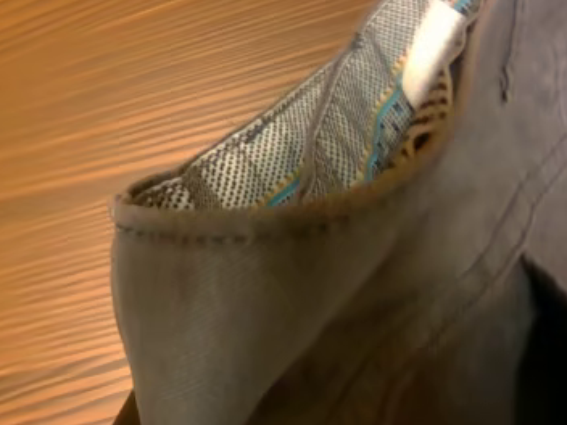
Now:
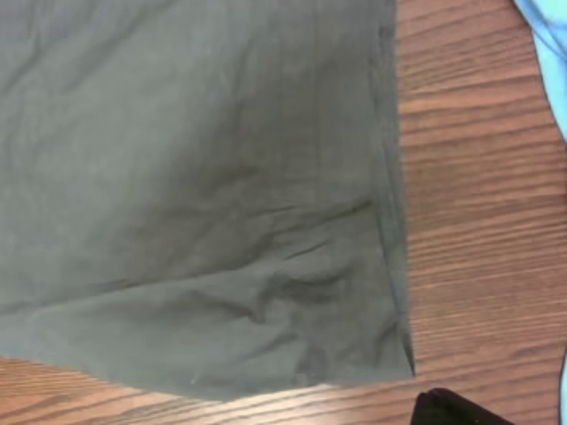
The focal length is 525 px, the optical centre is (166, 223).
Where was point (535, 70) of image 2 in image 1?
out of view
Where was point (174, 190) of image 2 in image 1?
out of view
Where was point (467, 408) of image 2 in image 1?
on the gripper
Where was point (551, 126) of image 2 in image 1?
out of view
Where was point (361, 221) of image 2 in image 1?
out of view
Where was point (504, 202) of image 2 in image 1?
out of view
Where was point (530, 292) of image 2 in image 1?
out of view
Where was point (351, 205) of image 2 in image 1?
out of view
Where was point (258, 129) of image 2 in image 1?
out of view
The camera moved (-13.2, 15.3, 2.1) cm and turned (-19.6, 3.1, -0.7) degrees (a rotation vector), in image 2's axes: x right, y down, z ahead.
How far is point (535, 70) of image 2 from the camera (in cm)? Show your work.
Match in image 1: out of view, so can't triangulate
Estimated depth ~ 27.0 cm
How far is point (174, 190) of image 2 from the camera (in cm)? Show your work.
Match in image 1: out of view, so can't triangulate
Estimated depth ~ 31.9 cm
